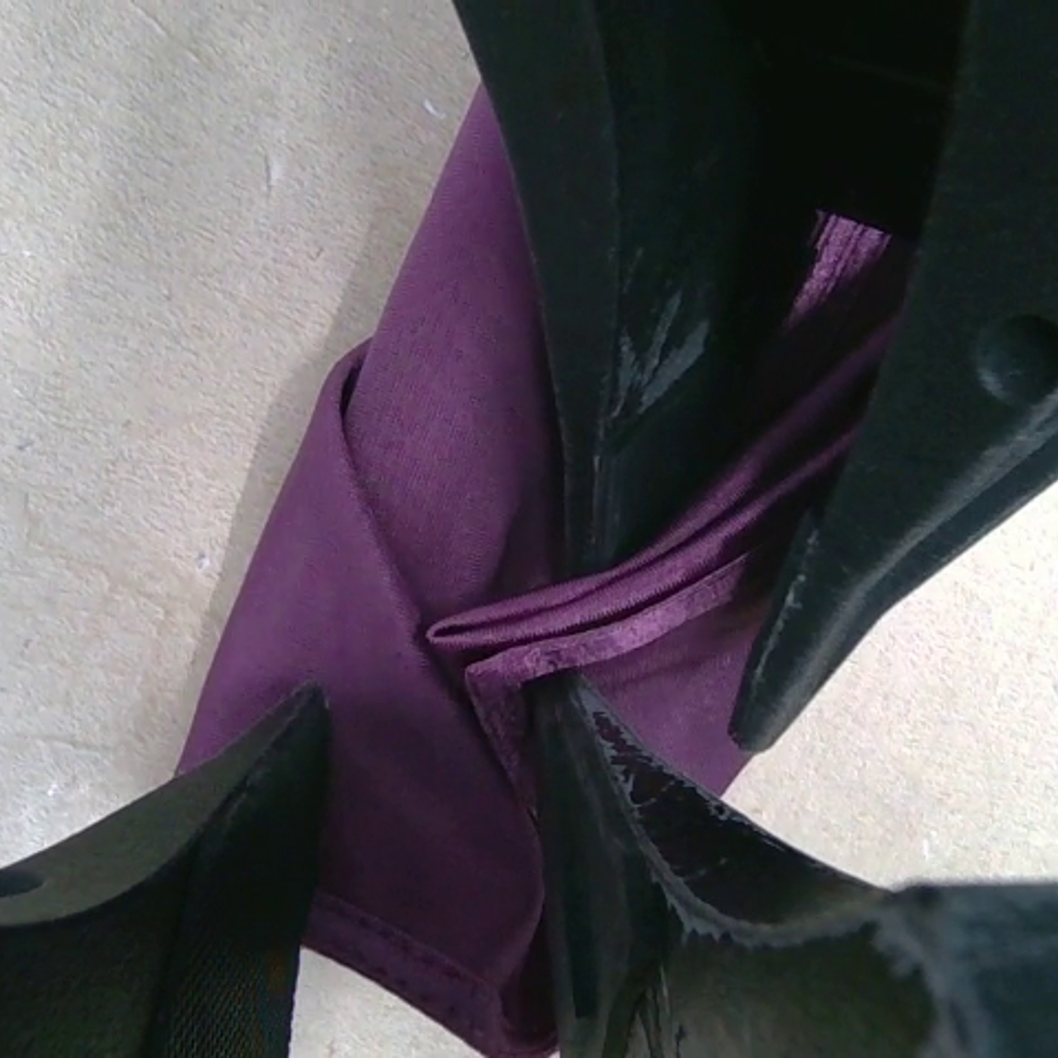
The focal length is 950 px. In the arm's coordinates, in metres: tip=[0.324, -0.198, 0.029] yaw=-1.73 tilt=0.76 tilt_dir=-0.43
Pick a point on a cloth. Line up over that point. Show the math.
Cloth: at (406, 611)
Spot straight below the gripper: (445, 697)
Error right in the image ≈ -0.006 m
Error up in the image ≈ 0.014 m
Image right, in the arm's axes = (cos(yaw), sin(yaw)) = (cos(-1.73), sin(-1.73)) = (-0.159, -0.987)
Image up, in the arm's axes = (-sin(yaw), cos(yaw)) = (0.987, -0.159)
Move = error right · image right + error up · image up = -0.006 · (-0.159, -0.987) + 0.014 · (0.987, -0.159) = (0.015, 0.004) m
New position = tip + move = (0.324, -0.198) + (0.015, 0.004) = (0.339, -0.194) m
Distance to move = √(0.015² + 0.004²) = 0.016 m
Lined up already (within 0.02 m)? 0.016 < 0.02, so yes
